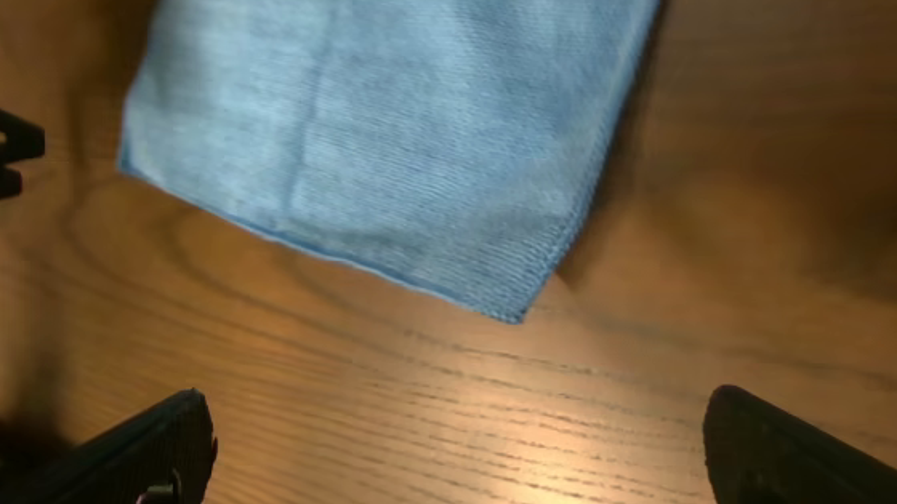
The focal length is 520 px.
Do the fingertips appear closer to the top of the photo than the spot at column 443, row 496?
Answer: yes
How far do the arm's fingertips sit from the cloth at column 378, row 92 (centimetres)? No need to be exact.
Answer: 18 cm
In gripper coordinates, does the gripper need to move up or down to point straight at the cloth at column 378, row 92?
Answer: up
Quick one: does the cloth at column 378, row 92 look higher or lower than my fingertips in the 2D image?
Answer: higher
